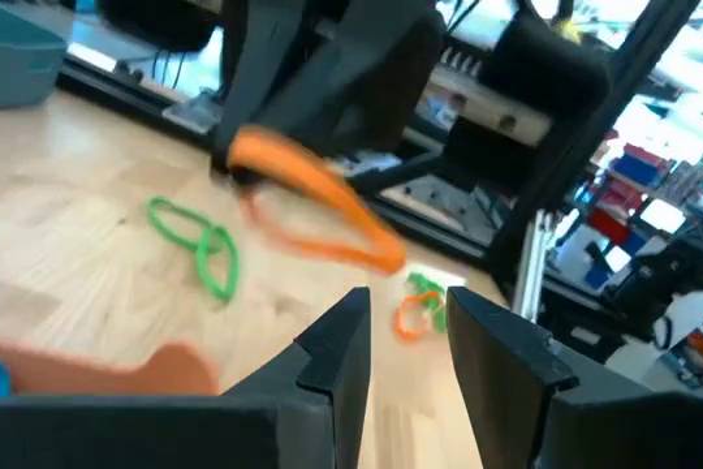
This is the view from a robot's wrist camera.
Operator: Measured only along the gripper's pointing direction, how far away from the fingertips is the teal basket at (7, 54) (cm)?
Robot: about 26.1 centimetres
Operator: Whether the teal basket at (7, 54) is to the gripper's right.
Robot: nope
